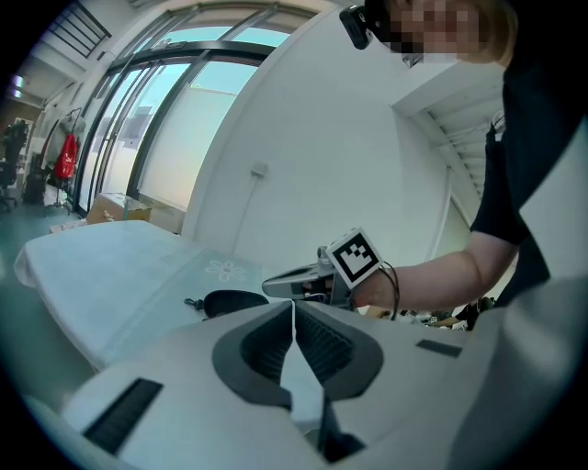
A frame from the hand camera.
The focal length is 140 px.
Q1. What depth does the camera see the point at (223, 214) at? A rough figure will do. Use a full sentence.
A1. The picture puts the point at (223, 214) at a depth of 34 inches.

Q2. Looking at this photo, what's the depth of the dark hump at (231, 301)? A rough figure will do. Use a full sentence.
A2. Along the camera's viewing axis, the dark hump at (231, 301) is 12 inches out.

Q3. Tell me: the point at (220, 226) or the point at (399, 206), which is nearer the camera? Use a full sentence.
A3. Looking at the point at (220, 226) and the point at (399, 206), what sits nearer the lens is the point at (220, 226).

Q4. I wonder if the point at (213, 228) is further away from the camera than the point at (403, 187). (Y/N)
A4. N

